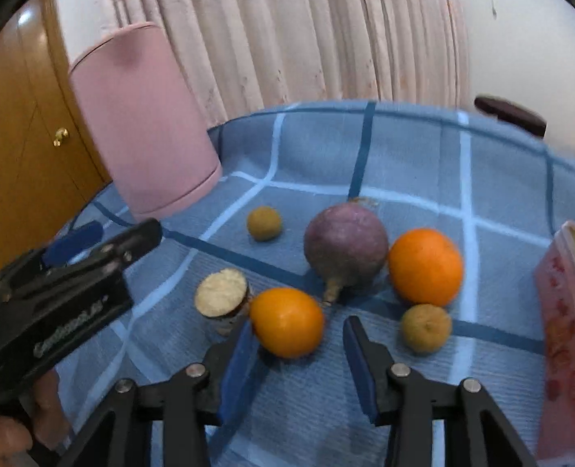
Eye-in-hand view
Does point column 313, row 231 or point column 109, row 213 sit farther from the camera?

point column 109, row 213

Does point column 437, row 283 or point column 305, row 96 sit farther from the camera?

point column 305, row 96

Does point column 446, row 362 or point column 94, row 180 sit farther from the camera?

point column 94, row 180

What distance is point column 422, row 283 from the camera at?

4.4 in

